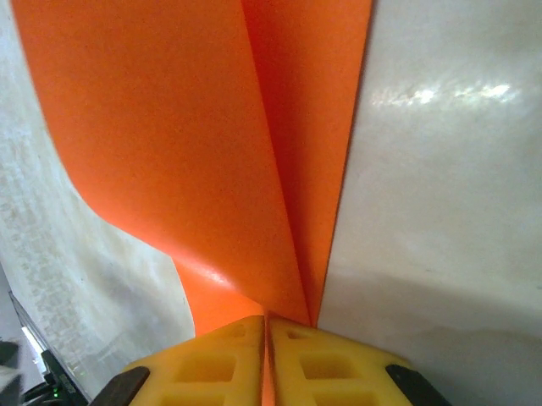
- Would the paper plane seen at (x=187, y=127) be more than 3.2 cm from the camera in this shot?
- yes
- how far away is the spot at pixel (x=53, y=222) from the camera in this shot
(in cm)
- roughly 22.4 cm
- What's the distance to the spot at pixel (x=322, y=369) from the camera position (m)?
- roughly 0.070 m
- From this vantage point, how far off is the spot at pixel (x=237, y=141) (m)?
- roughly 0.072 m
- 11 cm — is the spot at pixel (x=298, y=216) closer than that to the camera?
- yes
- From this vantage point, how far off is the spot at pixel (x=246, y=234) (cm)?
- roughly 8.0 cm
